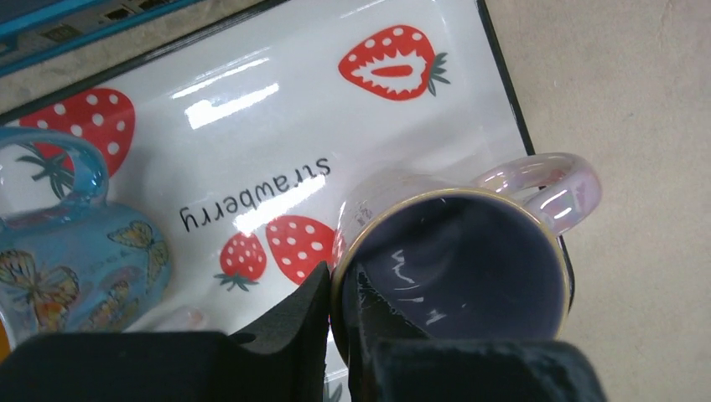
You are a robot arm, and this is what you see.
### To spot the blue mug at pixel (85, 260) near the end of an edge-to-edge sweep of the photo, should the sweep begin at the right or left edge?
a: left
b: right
b

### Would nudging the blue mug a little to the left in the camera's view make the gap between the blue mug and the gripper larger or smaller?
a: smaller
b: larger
b

